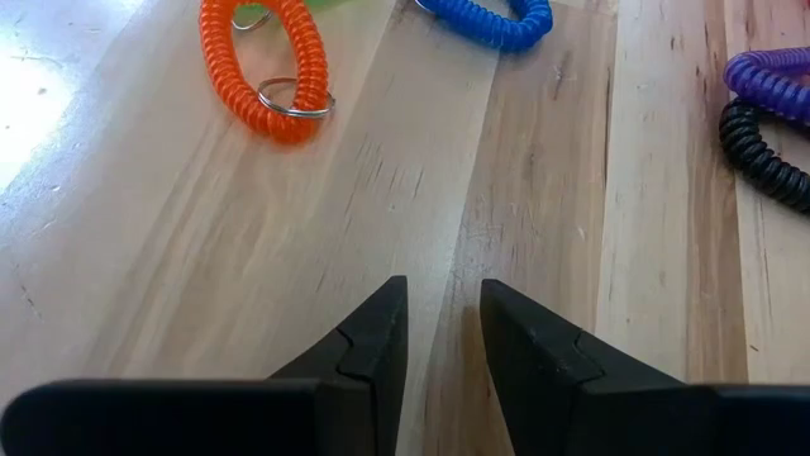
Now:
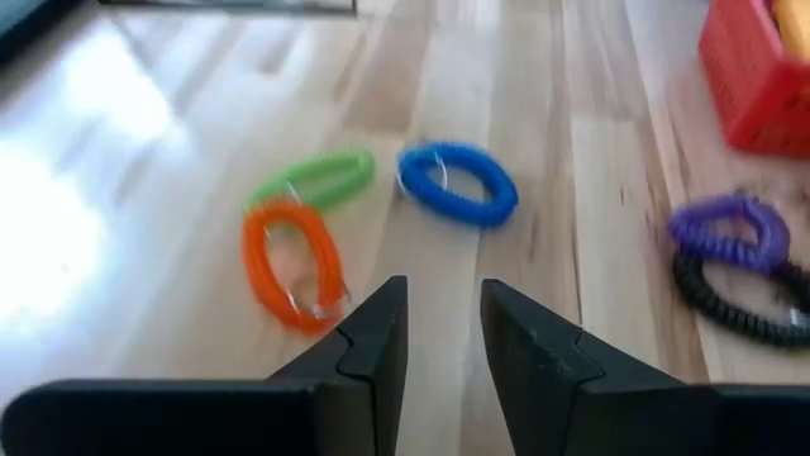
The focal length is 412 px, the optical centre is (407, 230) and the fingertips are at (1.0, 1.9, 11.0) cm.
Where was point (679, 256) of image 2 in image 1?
[731, 109]
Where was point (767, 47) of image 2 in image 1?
out of view
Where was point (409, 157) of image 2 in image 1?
out of view
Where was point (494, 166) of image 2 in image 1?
out of view
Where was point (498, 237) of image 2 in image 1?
[520, 65]
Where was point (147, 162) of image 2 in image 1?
out of view
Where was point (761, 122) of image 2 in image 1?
out of view
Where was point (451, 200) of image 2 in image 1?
[470, 13]
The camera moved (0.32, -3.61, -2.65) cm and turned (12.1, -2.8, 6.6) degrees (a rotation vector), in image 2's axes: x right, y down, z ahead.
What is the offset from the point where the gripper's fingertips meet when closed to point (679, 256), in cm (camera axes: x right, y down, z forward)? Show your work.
Same point in image 1: (731, 109)
Lens distortion: small
Corrected for the turn = (731, 109) rotated by (-12.1, 2.8, -6.6) degrees = (737, 160)
Disparity in y = 160 − 256 = -96 px
Pixels from centre = 160 − 230 = -70 px
Depth = (focal length × move down − pixels from centre × move ahead) ÷ disparity = (412 × (-3.61) − (-70) × (-2.65)) ÷ (-96) = (-1487.32 − 185.5) ÷ (-96) = -1672.82 ÷ (-96) = 17.4 cm
Right of the camera = (x − centre x) × depth ÷ focal length = (679 − 407) × 17.4 ÷ 412 = 11.5 cm
Down from the camera = (y − centre y) × depth ÷ focal length = (256 − 230) × 17.4 ÷ 412 = 1.1 cm
Offset = (right, down, depth) − fingertips = (11.5, 1.1, 17.4) − (1.0, 1.9, 11.0) = (10.5, -0.8, 6.4) cm
Is that point where the fingertips would close? no
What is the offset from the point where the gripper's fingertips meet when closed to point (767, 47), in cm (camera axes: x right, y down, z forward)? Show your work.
Same point in image 1: out of view, so can't triangulate
Depth ≈ 17.0 cm
Right of the camera ≈ 15.1 cm
Down from the camera ≈ -7.7 cm
Offset = (right, down, depth) − fingertips = (15.1, -7.7, 17.0) − (1.0, 1.9, 11.0) = (14.1, -9.6, 6.0) cm
Is that point where the fingertips would close? no
